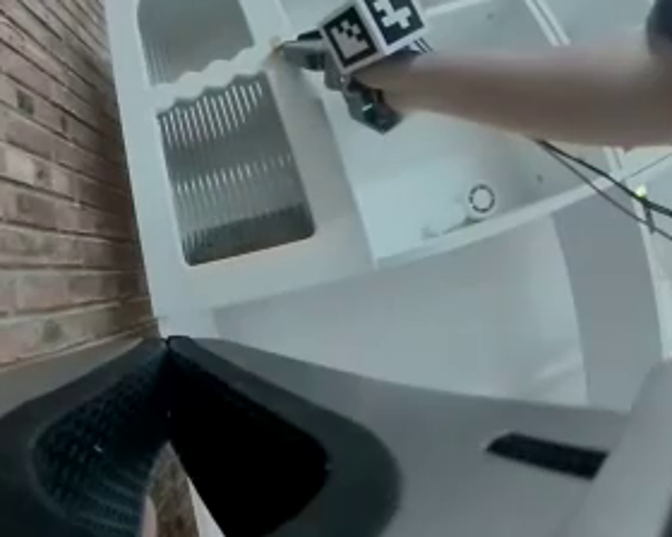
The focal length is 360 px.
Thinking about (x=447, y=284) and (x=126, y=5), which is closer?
(x=126, y=5)

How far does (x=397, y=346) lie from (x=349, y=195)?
392 millimetres

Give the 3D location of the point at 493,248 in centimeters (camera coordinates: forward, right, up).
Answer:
(77.8, 31.4, 3.1)

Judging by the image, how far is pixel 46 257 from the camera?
386 mm

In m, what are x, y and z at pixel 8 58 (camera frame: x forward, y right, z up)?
(0.310, -0.450, 0.294)

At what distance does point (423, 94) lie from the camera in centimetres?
35.5

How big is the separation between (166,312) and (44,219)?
0.732 feet

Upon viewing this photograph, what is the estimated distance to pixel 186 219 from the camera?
49.3 cm

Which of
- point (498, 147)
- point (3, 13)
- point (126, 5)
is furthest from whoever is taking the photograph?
point (498, 147)

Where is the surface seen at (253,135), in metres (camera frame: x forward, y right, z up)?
(0.479, -0.107, 0.184)

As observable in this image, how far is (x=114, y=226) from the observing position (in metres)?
0.600

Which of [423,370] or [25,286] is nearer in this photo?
[25,286]

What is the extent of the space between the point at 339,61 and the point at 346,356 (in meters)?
0.557

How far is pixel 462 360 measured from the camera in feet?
2.548

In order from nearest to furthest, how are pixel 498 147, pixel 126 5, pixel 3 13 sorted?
pixel 3 13
pixel 126 5
pixel 498 147

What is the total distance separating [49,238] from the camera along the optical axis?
0.395m

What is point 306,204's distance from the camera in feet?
1.602

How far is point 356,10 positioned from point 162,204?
0.350m

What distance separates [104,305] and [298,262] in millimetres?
338

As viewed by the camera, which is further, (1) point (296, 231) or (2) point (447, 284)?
(2) point (447, 284)

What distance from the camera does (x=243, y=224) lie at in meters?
0.505

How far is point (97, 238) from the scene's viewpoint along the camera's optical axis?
20.81 inches

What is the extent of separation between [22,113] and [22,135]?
1.54 inches
